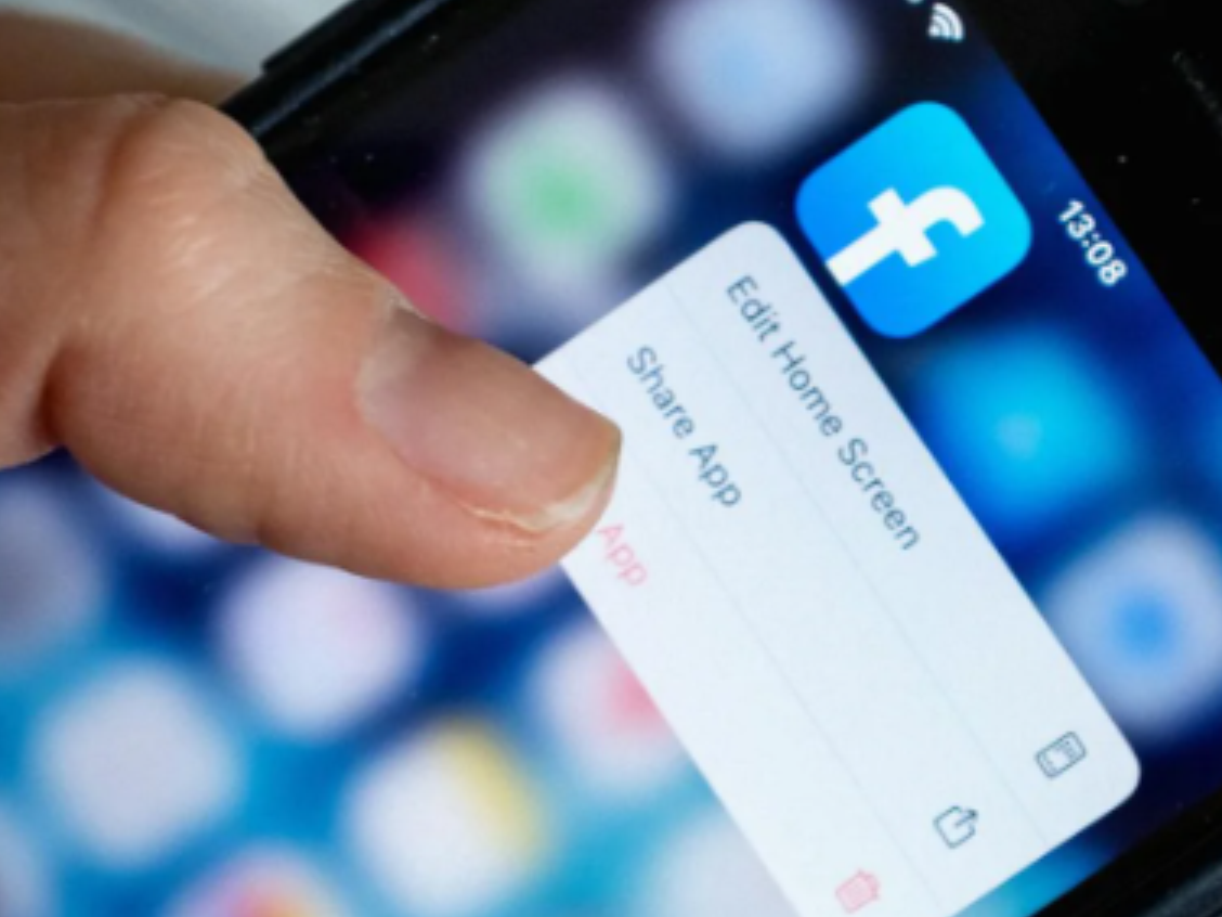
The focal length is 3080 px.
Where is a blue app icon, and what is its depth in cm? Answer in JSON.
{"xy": [914, 219], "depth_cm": 17.6}
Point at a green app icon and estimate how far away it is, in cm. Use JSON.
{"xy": [567, 183], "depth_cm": 18.0}
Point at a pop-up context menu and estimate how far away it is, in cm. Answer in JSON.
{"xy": [827, 609], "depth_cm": 17.5}
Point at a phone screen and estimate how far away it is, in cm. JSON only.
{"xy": [372, 834], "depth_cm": 18.0}
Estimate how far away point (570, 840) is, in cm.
17.9
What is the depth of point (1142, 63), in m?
0.172
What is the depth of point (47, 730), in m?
0.182
